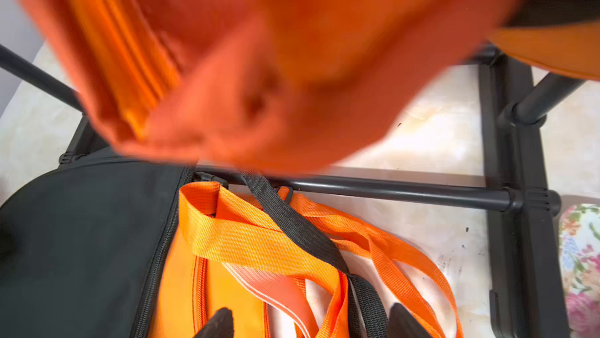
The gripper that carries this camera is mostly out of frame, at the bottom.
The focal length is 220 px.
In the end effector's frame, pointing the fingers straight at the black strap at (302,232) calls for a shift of 0.6 in to the left and 1.6 in down.
